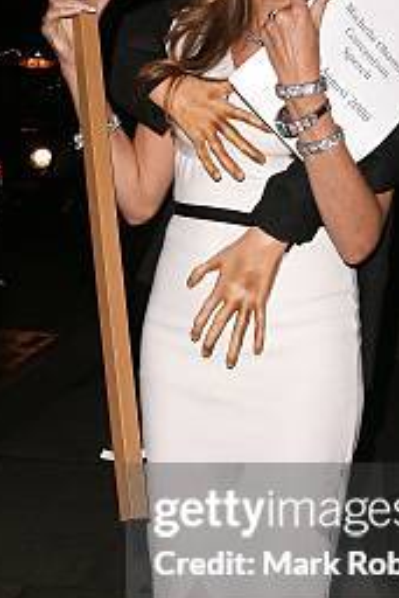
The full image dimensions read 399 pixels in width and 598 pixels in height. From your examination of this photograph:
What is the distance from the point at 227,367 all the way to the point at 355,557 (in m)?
2.60

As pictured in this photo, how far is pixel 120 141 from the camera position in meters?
2.71

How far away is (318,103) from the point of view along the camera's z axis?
2.28 meters

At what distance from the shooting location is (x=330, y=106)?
7.62 ft

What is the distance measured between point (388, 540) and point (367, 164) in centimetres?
302

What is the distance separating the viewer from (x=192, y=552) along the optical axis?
261 centimetres

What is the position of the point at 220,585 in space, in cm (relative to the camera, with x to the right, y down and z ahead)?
(4, 55, 259)

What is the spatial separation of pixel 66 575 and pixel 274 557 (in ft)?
7.52

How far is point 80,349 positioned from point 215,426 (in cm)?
644

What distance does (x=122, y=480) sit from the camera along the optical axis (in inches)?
106

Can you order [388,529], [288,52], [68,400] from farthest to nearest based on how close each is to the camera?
1. [68,400]
2. [388,529]
3. [288,52]

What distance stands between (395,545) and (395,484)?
0.87 metres

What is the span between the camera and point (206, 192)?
8.30 ft

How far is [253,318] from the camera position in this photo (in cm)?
246

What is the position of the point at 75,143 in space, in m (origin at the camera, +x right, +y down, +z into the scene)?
(-0.26, -0.33, 2.84)

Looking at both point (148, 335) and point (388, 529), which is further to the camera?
point (388, 529)

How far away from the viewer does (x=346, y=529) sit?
5.32m

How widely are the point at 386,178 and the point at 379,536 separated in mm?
3003

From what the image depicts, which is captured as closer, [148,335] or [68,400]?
[148,335]

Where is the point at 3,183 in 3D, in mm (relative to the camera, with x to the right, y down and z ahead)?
(-2417, -1426, 16645)

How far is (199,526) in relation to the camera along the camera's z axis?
2.61 meters

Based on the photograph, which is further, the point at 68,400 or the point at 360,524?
the point at 68,400

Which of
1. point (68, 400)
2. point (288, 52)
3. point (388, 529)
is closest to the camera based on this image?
point (288, 52)
